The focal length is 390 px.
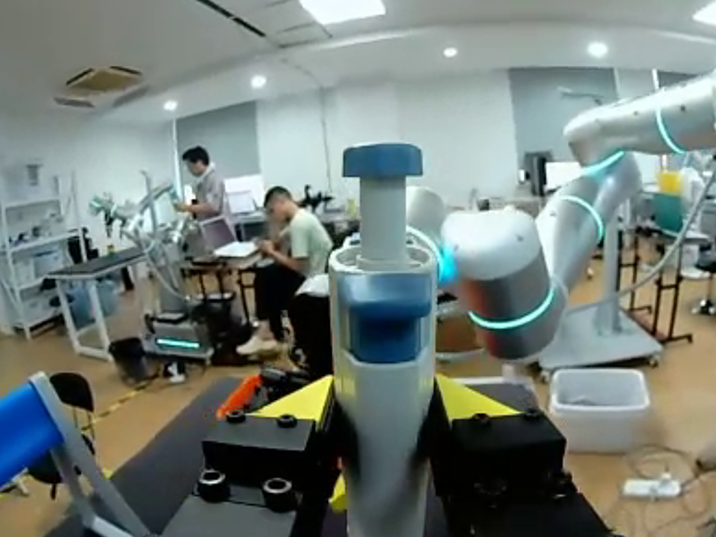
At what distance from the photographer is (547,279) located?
0.38m

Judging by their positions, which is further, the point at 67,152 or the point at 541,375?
the point at 67,152

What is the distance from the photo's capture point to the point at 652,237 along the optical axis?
1.96 m

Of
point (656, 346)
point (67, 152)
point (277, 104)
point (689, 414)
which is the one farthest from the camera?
point (277, 104)

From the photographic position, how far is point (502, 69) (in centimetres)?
462.3

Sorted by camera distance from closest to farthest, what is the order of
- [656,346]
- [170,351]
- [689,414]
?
[689,414], [656,346], [170,351]

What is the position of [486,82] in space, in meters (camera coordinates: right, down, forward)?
(1.747, -2.532, 4.719)

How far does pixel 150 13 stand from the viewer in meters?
2.13

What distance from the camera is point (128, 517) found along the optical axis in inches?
12.95

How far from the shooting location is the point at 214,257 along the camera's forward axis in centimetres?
244.9

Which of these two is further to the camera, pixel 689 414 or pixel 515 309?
pixel 689 414

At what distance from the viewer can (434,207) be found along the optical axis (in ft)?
1.57

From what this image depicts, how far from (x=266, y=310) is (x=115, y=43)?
2593mm

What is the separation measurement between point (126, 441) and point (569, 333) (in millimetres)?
2721

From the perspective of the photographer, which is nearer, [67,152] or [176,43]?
[176,43]

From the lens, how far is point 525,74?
4583mm

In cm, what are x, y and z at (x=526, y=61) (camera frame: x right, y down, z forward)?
(220.3, -268.0, 426.8)

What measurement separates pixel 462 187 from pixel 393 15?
267.7 cm

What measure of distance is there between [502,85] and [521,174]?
127.0 centimetres

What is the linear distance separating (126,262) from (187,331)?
92.6 centimetres

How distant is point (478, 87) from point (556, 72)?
3.908 ft

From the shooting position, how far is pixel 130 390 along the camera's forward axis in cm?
225.7

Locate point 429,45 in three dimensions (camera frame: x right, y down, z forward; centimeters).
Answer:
(73.4, -234.8, 360.6)
